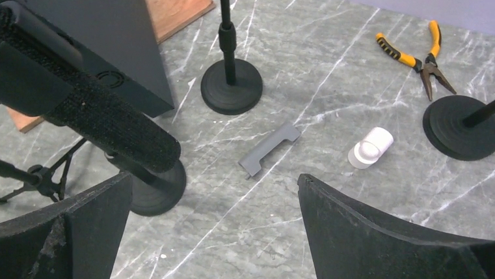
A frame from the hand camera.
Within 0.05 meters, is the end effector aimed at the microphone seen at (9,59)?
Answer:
No
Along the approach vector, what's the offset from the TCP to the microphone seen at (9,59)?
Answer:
0.048 meters
